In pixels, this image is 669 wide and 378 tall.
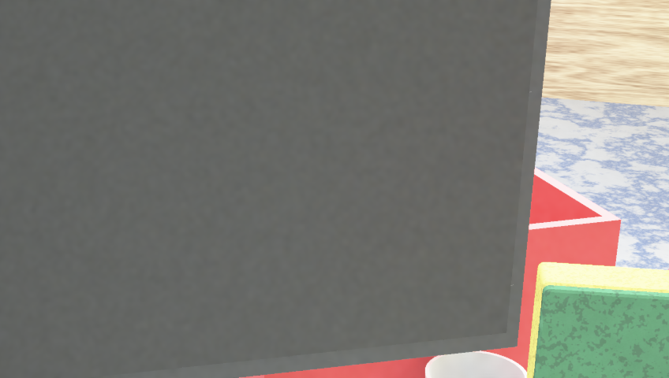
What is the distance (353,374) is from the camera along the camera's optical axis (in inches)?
34.84

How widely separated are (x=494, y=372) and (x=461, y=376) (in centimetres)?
2.6

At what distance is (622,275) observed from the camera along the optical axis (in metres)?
0.490

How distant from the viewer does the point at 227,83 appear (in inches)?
25.07

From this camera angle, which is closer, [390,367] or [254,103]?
[254,103]

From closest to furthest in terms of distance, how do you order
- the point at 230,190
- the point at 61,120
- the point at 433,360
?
the point at 61,120, the point at 230,190, the point at 433,360

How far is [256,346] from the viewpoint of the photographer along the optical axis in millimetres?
696

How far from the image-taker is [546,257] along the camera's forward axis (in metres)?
0.913

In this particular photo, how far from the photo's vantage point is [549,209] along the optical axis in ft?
3.317

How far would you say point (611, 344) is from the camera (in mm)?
478

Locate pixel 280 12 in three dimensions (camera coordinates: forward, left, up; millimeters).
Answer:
(632, 30, 97)

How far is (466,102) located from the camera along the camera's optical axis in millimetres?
683

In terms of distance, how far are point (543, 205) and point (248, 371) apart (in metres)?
0.410

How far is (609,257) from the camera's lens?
3.071 feet

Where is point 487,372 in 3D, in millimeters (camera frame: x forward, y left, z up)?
(899, -120, -144)

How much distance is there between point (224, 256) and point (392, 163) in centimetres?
11.4

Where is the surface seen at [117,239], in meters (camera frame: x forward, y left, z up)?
(0.648, 0.123, -0.028)

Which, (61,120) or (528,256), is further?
(528,256)

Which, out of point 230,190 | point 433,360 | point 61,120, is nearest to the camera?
point 61,120

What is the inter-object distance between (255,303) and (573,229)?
1.087ft

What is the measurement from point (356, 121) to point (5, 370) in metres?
0.247

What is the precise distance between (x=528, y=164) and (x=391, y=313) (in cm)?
12.6

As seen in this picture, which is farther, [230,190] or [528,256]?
[528,256]
